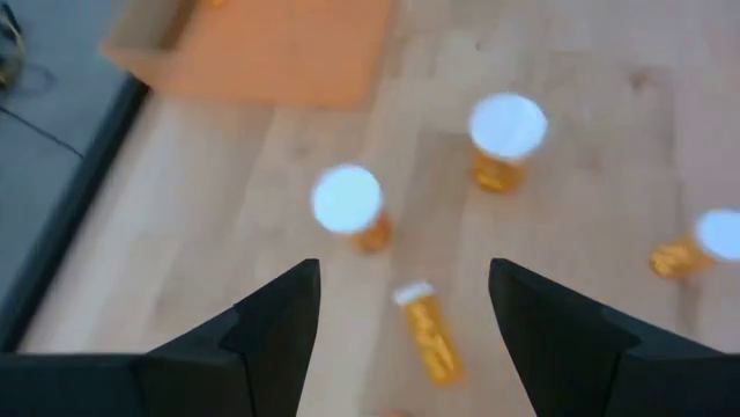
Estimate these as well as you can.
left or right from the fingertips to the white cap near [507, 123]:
right
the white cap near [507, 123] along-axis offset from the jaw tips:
13.9 cm
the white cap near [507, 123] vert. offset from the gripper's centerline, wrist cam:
2.8 cm up
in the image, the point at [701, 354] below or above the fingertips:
below
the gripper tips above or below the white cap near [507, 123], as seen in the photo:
below
